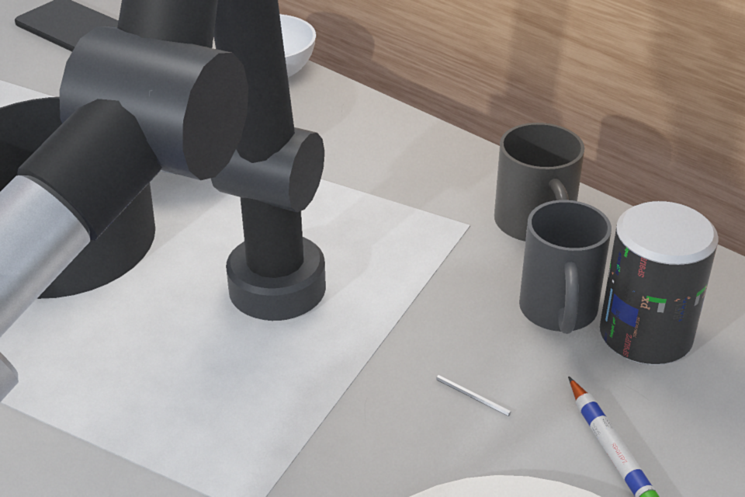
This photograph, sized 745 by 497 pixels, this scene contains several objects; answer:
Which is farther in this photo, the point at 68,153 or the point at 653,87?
the point at 653,87

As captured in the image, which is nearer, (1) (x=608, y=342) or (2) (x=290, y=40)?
(1) (x=608, y=342)

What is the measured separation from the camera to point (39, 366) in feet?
2.832

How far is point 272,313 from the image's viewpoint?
89.2 centimetres

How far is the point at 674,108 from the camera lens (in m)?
1.064

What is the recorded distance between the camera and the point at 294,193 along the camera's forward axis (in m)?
0.827

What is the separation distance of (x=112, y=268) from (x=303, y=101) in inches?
12.96

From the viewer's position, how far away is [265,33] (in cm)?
74.5

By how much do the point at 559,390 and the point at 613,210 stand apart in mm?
243

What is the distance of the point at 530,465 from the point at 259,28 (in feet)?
1.174

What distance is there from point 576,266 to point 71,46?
68.7 centimetres

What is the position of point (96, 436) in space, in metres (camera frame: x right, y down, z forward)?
(-0.201, 0.137, 0.807)

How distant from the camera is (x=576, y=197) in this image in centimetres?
97.6

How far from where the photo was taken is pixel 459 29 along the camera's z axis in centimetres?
120.3

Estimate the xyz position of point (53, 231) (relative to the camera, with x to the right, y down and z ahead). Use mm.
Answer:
(-141, -7, 488)

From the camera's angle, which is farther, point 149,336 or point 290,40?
point 290,40

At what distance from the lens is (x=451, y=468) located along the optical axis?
0.784m
